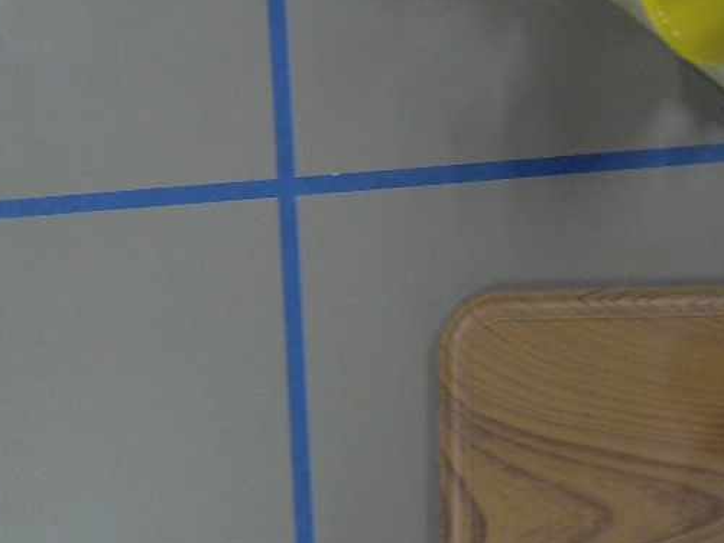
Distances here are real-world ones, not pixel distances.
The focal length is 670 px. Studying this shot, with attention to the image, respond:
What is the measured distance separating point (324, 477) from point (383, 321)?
0.296 feet

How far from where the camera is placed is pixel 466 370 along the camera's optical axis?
0.354 metres

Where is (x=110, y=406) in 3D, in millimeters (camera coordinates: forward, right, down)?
(363, -138, 74)

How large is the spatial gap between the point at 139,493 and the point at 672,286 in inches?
12.20

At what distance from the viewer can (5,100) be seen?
1.175 feet

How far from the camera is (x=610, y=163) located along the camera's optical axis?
370mm

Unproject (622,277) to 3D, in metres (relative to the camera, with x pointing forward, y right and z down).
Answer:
(0.372, 0.140, 0.003)

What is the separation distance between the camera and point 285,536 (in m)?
0.366

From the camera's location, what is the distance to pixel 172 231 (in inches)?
14.28

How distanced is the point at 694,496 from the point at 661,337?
0.275ft

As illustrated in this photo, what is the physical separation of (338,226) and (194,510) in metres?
0.174

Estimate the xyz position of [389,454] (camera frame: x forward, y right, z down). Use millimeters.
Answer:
(367, 15, 99)

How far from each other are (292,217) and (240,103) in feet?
0.227

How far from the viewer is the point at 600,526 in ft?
1.173

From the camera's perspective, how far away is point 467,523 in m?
0.355

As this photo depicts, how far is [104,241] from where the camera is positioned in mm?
361

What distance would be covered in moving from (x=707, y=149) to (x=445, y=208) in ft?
0.475

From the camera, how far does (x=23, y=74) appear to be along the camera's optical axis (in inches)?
14.11
